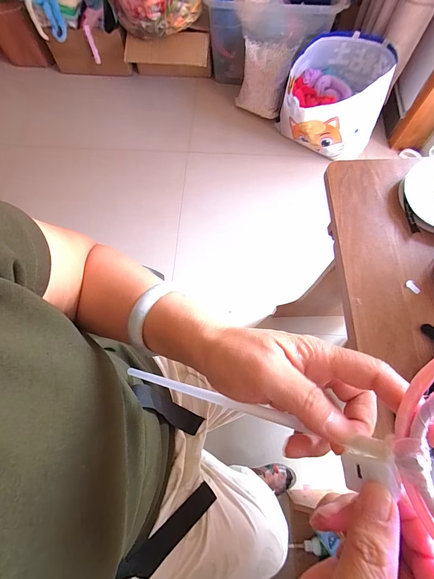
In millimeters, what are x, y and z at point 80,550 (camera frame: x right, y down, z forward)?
(-94, 180, 198)

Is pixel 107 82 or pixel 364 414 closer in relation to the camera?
pixel 364 414

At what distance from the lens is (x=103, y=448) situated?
23.3 cm

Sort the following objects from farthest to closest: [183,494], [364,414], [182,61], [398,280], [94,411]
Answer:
[182,61]
[183,494]
[398,280]
[94,411]
[364,414]

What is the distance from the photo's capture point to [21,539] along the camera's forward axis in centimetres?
17.2

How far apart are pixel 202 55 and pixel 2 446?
1450 mm

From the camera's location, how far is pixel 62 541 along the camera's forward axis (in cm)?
19.0

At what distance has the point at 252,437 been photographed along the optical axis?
988mm

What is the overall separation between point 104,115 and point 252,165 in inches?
28.02

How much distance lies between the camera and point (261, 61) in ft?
3.675

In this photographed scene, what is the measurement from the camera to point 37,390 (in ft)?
0.633

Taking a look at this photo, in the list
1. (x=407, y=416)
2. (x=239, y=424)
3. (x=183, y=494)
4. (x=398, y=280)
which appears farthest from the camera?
(x=239, y=424)

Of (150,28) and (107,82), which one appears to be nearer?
(150,28)

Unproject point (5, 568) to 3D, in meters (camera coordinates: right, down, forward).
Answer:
(-0.119, 0.157, 0.162)

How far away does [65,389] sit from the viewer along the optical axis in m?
0.211

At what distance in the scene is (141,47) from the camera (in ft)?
3.800

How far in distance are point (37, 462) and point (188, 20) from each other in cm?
146.5

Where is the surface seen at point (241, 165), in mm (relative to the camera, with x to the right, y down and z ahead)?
(106, -541, 1260)

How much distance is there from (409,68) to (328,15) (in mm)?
363

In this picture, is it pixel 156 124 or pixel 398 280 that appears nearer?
pixel 398 280

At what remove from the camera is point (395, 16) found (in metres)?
0.957

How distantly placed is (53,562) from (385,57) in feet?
4.921

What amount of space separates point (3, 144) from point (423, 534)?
181.9 centimetres
